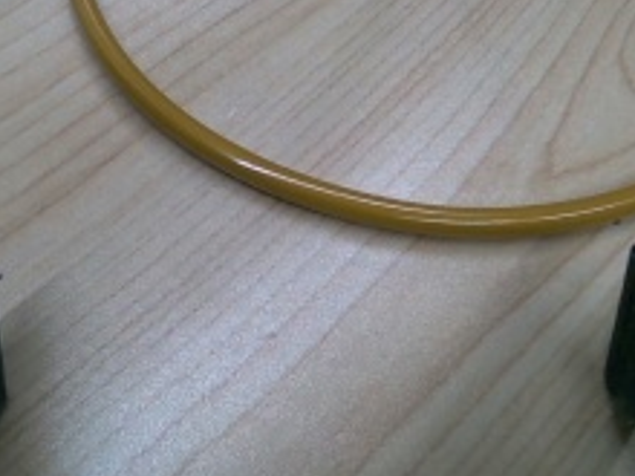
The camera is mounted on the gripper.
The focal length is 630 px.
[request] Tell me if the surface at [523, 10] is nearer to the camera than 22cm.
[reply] yes
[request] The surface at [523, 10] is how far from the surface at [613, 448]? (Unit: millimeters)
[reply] about 86mm
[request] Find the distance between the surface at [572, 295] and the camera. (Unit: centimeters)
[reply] about 10.8cm
